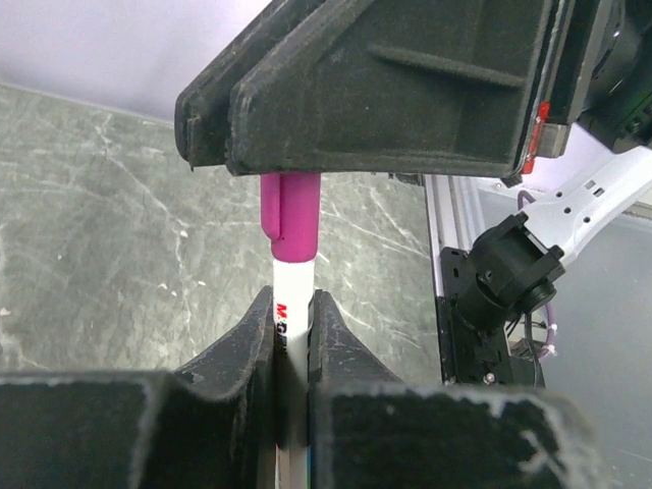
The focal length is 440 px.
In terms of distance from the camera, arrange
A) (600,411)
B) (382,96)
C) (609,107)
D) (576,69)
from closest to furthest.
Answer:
(382,96) < (576,69) < (609,107) < (600,411)

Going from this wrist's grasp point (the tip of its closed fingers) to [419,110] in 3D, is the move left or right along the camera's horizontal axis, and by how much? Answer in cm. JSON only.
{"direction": "right", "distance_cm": 2.9}

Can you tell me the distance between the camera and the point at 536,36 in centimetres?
10.4

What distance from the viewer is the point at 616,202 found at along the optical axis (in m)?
0.40

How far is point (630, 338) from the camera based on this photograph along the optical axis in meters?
0.58

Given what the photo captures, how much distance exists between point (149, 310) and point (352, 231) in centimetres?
27.6

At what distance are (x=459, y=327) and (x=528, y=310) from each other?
95 mm

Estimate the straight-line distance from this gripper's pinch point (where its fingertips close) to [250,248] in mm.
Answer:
398

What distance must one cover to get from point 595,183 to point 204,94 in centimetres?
42.5

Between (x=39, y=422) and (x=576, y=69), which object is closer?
(x=39, y=422)

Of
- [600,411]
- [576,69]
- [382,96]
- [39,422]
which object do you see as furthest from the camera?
[600,411]

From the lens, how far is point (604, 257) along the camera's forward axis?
27.01 inches

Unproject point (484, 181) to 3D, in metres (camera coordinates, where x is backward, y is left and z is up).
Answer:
(-0.736, -0.264, 0.104)

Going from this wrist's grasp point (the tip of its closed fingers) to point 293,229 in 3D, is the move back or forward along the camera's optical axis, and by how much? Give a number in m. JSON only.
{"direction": "back", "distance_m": 0.055}

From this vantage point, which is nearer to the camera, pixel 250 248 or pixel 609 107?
pixel 609 107

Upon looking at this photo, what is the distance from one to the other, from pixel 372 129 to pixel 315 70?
1.9cm

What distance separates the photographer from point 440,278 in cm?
57.2

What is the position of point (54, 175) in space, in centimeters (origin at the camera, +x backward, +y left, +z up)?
(-54.0, 33.9, 8.6)

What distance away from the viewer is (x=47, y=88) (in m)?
0.69

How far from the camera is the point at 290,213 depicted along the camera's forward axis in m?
0.09

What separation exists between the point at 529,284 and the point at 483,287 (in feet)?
0.22

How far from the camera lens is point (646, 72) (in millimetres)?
213

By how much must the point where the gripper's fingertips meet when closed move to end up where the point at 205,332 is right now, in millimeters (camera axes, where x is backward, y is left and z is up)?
(-303, 117, -73)

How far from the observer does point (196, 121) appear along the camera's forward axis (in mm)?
82

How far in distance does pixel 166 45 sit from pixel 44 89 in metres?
0.24

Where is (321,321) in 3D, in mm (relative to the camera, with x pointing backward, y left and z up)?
(-108, 1, -19)

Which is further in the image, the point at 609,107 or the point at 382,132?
the point at 609,107
